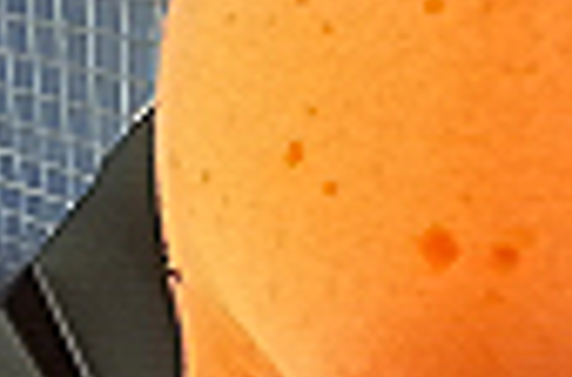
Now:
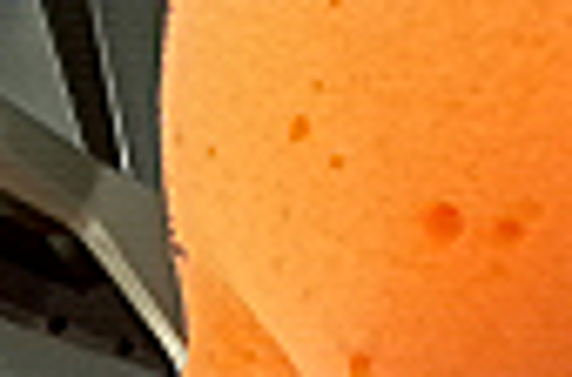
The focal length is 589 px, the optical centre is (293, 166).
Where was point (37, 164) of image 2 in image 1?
out of view
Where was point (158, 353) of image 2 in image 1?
out of view
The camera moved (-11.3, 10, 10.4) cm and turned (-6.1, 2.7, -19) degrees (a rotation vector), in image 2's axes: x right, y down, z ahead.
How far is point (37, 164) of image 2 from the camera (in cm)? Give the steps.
In image 1: out of view, so can't triangulate
Estimated depth ≈ 22.8 cm
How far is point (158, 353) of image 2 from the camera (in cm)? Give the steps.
In image 1: out of view, so can't triangulate
Estimated depth ≈ 26.6 cm
